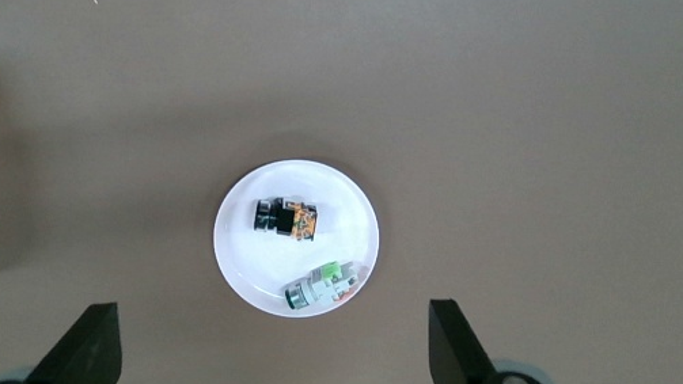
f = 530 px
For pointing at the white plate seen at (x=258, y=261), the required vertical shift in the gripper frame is down.
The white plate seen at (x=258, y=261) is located 18 in from the end effector's fingertips.
